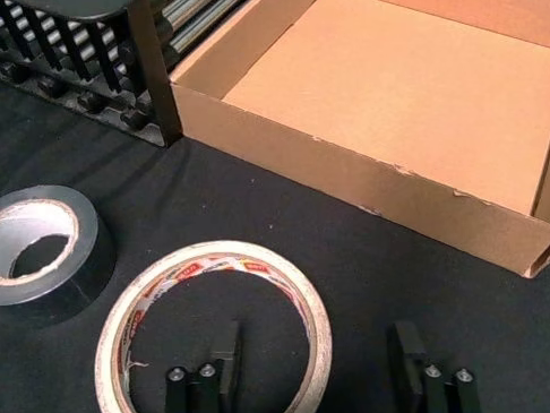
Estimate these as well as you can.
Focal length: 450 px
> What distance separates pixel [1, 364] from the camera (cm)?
18.6
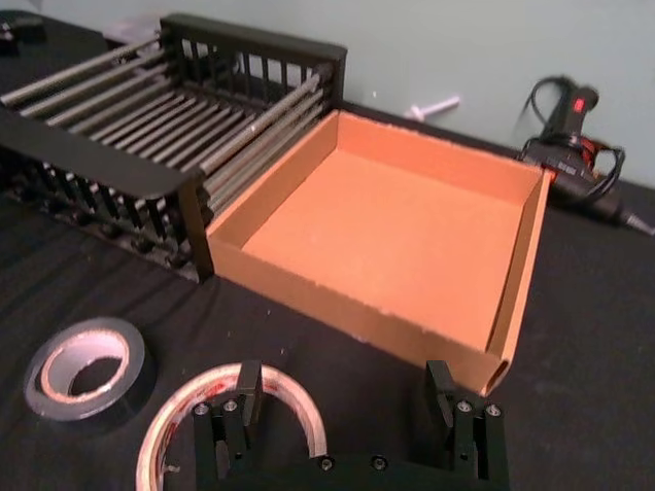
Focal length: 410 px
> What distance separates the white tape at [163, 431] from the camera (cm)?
20.3
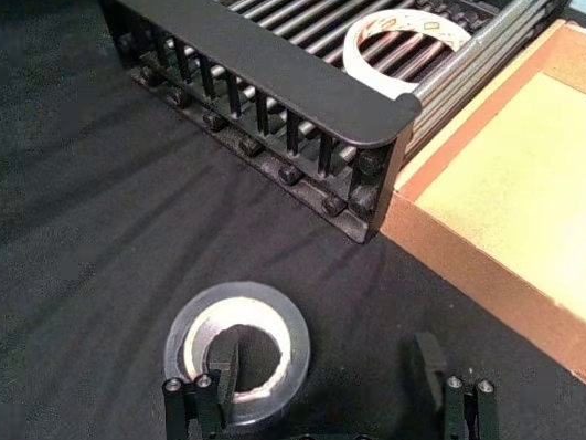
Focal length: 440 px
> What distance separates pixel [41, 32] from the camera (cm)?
34.3
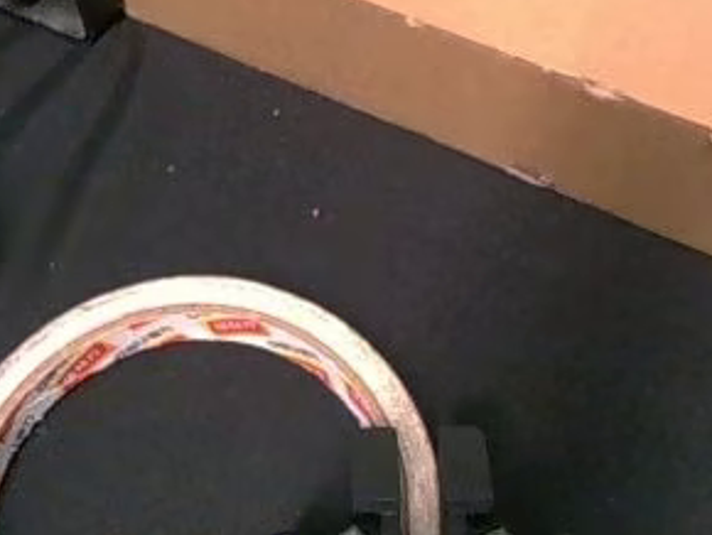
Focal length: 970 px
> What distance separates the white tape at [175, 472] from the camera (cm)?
19.2
